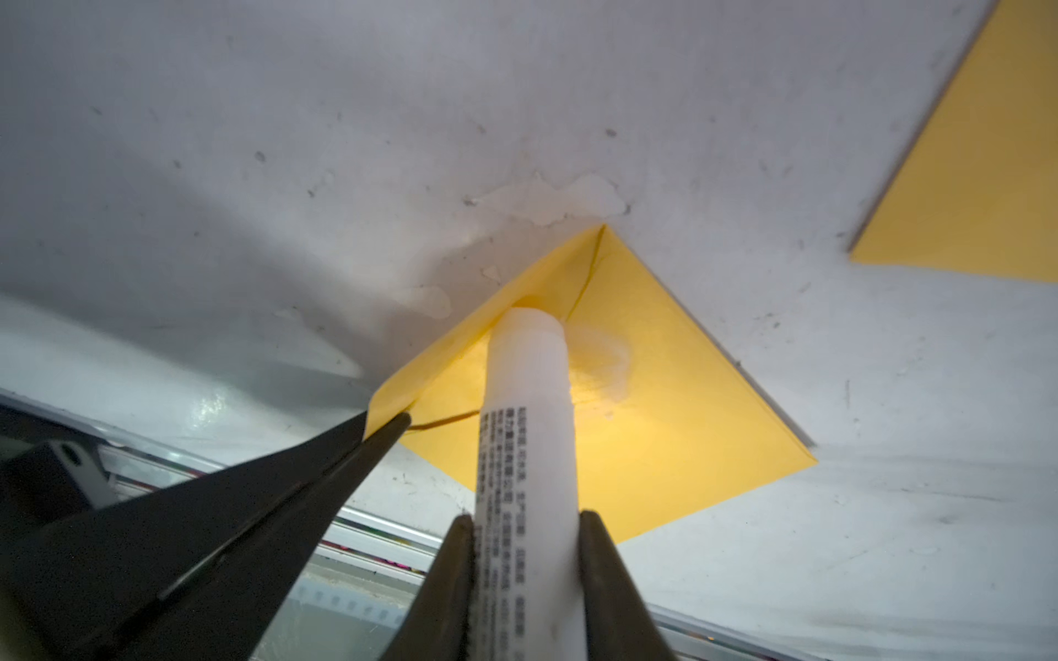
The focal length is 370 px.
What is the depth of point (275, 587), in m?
0.085
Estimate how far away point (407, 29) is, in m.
0.075
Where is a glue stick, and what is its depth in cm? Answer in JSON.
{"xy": [527, 435], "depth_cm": 8.6}
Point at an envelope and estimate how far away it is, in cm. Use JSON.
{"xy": [658, 435], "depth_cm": 13.1}
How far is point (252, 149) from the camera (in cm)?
9.0
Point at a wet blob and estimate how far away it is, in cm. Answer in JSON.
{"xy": [601, 355], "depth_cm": 11.4}
